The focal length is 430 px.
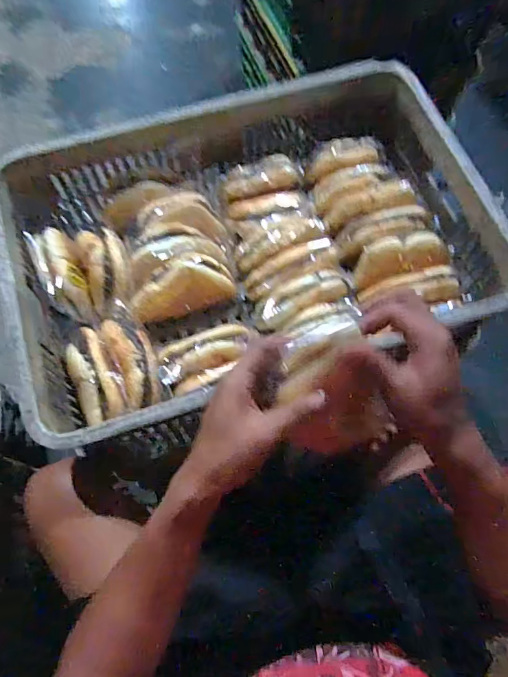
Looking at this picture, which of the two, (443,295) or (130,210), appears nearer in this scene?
(443,295)

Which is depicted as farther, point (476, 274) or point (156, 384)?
point (476, 274)

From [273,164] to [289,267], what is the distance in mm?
192

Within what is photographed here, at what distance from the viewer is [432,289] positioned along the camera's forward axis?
599 mm

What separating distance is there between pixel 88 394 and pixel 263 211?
0.37 metres

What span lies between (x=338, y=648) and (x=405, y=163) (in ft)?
2.21

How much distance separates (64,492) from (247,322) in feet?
1.11

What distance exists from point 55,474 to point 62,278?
258 millimetres

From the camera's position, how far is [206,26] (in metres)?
1.64

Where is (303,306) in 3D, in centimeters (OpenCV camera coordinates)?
(6.6, -4.0, 58.3)

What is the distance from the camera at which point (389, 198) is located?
64.3cm

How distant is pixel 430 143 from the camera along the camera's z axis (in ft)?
2.14

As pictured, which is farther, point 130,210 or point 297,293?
point 130,210

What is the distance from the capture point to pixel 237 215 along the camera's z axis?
671mm

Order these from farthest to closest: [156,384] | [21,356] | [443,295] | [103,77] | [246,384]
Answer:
[103,77], [443,295], [156,384], [21,356], [246,384]

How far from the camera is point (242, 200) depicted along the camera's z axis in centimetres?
67.6

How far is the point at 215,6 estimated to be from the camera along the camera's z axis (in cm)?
162.3

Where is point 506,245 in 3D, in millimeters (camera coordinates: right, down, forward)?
(317, -114, 554)

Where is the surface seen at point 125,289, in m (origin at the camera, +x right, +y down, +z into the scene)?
(-0.172, -0.062, 0.596)

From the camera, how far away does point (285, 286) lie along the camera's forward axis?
588mm

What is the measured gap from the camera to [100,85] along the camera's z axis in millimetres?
1556

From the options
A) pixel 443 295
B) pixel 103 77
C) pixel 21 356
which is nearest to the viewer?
pixel 21 356

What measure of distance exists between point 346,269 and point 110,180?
0.37 m
